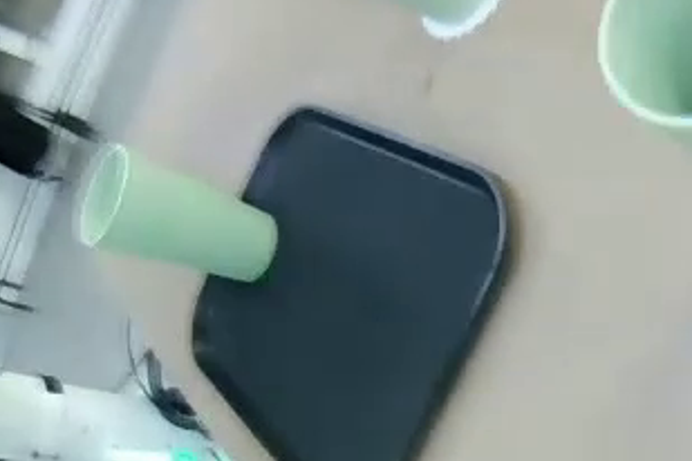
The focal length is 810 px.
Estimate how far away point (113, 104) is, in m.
3.86
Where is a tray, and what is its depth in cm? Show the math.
Pixel: (334, 354)
Endpoints: (274, 457), (413, 144)
Size in the image = sqrt((413 - 274)**2 + (457 - 144)**2) = 342 px
Physical size ~ 26.2 cm
Depth = focal length * physical size / size in the image = 810 * 26.2 / 342 = 62.1 cm
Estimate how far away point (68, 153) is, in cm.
417.2
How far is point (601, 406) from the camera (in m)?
0.43
